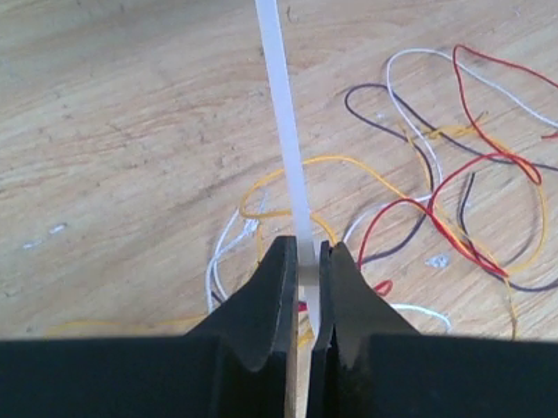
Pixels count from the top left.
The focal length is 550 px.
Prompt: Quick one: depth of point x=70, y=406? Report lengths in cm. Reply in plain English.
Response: 3.3 centimetres or so.

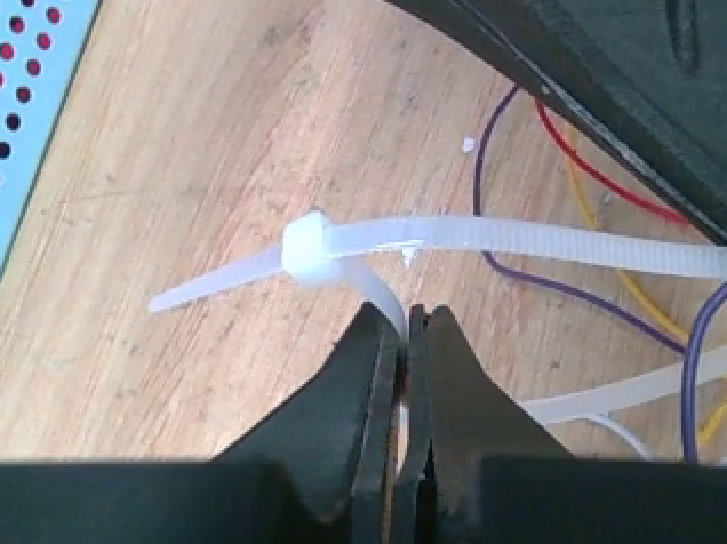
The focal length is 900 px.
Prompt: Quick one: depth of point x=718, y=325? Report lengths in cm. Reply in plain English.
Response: 20.8 centimetres or so.

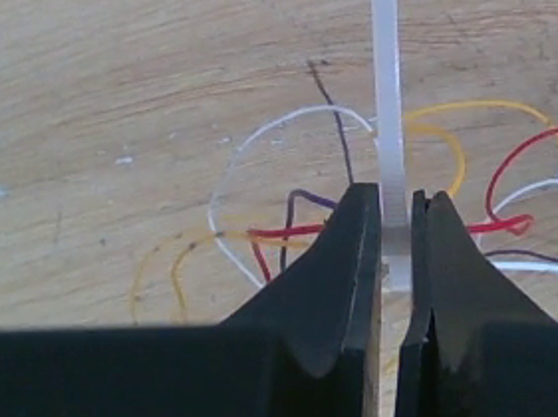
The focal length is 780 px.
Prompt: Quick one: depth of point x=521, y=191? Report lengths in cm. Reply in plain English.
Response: 39.5 centimetres or so.

